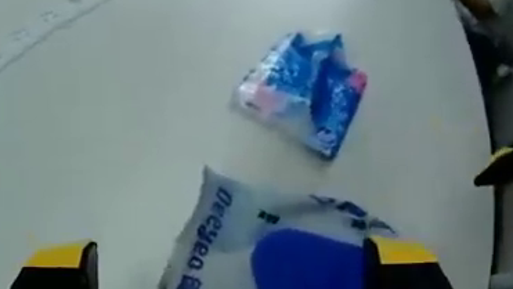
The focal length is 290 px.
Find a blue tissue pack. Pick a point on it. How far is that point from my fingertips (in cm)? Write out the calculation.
Where the fingertips would meet: at (214, 234), depth ~ 12.4 cm
Blue tissue pack: at (304, 90), depth ~ 23.4 cm
Ahead = object depth - fingertip depth = 23.4 - 12.4 = 11.0 cm
Right of the fingertips ~ 7.2 cm
Down from the fingertips ~ -7.5 cm
Total distance = sqrt(ahead**2 + right**2 + down**2) = sqrt(11.0**2 + 7.2**2 + (-7.5)**2) = 15.1 cm
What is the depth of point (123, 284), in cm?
16.2
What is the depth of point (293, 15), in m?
0.372
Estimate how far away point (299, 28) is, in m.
0.357
